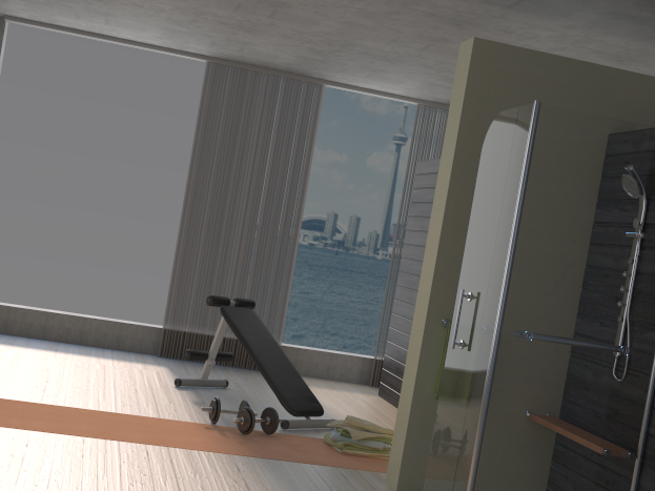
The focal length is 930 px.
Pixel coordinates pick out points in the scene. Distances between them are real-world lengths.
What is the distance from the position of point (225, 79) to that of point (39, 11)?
1.75m

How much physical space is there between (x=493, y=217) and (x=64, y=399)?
3.10m

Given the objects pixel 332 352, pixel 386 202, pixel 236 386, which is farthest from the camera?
pixel 386 202

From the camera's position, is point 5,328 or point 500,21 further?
point 5,328

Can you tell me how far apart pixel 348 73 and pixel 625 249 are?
4.16 metres

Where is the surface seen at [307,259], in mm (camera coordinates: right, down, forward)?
(-850, 577, 39268)

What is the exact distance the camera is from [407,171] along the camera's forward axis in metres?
8.91

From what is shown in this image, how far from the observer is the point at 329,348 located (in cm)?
3883

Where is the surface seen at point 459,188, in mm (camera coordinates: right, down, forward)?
(720, -309, 5131)

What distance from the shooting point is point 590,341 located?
4413 mm

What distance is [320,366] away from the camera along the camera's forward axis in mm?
8870

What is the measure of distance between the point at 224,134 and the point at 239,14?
82.1 inches

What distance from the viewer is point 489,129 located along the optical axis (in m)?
4.77

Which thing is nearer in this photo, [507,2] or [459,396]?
[459,396]

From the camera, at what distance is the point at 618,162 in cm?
441

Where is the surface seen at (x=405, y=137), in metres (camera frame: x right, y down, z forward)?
(3.16, -4.42, 38.34)

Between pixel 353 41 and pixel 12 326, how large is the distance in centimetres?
396

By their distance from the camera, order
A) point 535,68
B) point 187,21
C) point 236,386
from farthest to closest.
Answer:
point 236,386, point 187,21, point 535,68

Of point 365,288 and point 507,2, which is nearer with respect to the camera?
point 507,2

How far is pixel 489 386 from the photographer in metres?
4.30

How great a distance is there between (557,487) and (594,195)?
1.37 meters

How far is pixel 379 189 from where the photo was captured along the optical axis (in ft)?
127

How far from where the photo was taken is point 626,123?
14.5 ft
